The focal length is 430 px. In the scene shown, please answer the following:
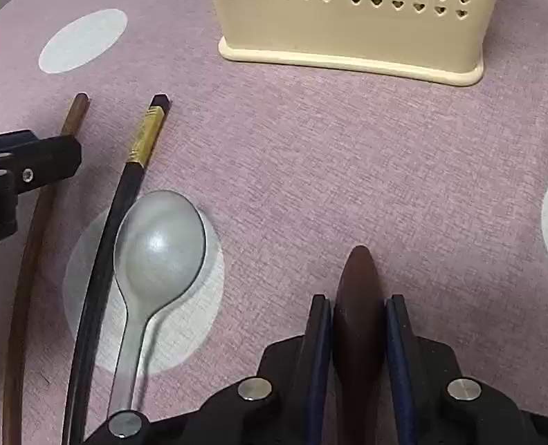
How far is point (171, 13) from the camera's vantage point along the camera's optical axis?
9.71 inches

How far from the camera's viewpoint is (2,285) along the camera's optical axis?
15.9 centimetres

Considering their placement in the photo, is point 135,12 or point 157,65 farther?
point 135,12

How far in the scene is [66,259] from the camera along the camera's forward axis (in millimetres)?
161

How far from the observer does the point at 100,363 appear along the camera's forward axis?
0.447 feet

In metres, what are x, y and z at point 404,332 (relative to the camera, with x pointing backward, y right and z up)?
(-0.098, 0.031, -0.027)

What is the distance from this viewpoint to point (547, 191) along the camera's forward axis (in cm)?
14.1

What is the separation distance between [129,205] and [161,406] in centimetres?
7.9

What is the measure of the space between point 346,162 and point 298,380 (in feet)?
0.320

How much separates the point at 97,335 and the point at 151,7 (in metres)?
0.217

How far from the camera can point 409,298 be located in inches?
5.16

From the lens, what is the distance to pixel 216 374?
128mm

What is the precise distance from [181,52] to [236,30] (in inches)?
1.64

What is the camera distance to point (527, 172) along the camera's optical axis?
0.477ft

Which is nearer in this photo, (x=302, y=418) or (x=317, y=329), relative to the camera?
(x=302, y=418)

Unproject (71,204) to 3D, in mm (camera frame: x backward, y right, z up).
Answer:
(-175, -91, 7)

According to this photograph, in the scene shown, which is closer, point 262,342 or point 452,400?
point 452,400
